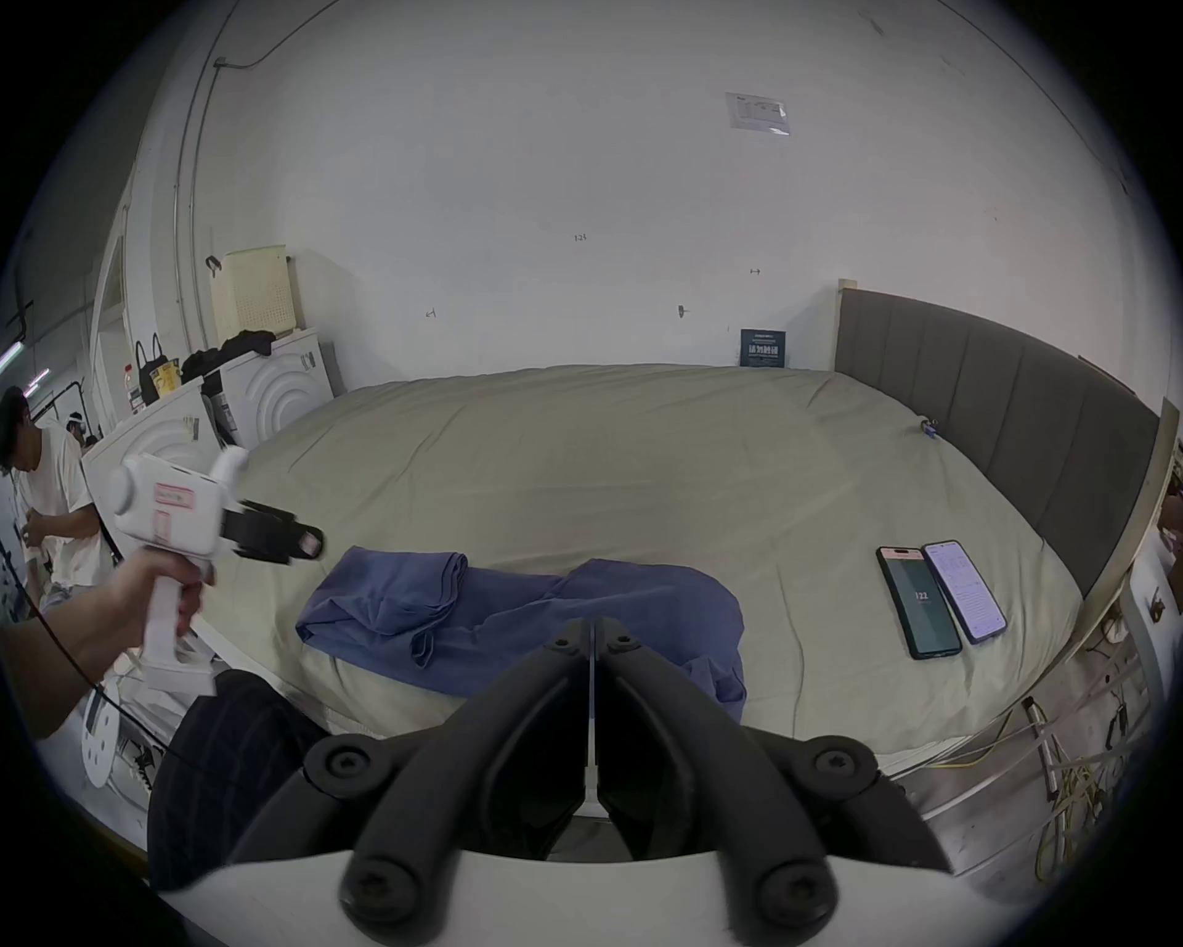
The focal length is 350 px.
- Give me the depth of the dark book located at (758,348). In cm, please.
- around 114.0 cm
